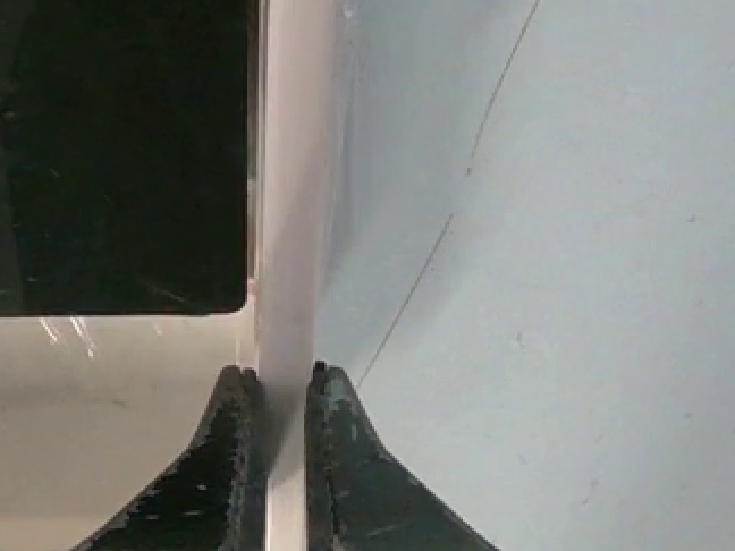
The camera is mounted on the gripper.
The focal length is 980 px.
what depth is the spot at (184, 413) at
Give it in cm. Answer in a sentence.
The range from the camera to the spot at (184, 413) is 20.1 centimeters.
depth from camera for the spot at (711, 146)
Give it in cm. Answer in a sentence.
Along the camera's viewing axis, the spot at (711, 146) is 19.5 centimeters out.
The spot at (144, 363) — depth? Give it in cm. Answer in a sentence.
Relative to the camera, the spot at (144, 363) sits at a depth of 19.4 centimeters.
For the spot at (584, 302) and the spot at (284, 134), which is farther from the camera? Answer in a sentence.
Of the spot at (584, 302) and the spot at (284, 134), the one with the larger depth is the spot at (584, 302).
